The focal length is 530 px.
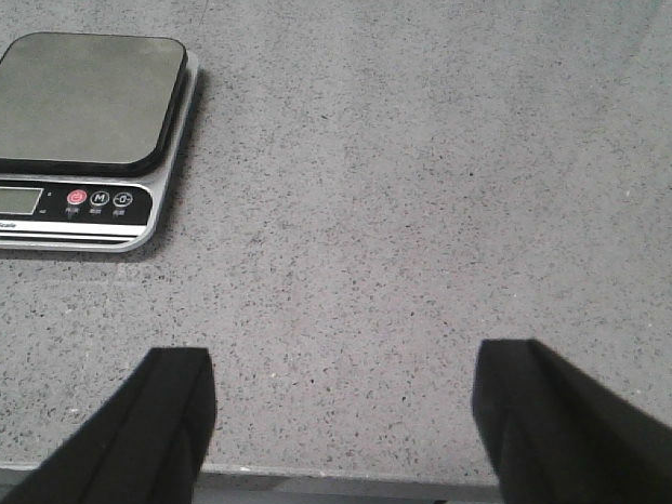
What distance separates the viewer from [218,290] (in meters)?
0.336

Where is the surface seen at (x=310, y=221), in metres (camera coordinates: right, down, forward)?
(-0.018, -0.022, 0.372)

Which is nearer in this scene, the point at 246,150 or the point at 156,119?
the point at 156,119

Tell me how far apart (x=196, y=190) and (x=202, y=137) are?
5.5cm

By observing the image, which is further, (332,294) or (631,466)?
(332,294)

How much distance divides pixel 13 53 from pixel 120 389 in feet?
1.368

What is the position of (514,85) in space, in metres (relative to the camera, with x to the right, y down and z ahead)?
(0.158, -0.147, 0.471)

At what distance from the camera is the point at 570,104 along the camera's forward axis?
460mm

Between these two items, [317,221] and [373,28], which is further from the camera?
[373,28]

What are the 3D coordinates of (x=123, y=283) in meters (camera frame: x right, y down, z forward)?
(-0.133, 0.020, 0.335)

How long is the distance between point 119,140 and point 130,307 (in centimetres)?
11.5

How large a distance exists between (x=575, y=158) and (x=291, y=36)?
0.275 m

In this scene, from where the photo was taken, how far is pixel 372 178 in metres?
0.398

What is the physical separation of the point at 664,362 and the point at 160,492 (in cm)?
33.6

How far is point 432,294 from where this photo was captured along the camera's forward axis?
13.47 inches

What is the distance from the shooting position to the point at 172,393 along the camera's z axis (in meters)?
0.087

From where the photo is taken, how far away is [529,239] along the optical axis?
373mm

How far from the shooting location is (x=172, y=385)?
88mm

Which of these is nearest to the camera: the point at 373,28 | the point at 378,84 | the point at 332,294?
the point at 332,294

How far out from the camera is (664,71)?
495 mm

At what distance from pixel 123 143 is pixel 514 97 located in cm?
32.1

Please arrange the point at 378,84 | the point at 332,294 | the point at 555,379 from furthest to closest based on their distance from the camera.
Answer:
the point at 378,84 > the point at 332,294 > the point at 555,379

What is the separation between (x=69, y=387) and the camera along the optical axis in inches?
11.64
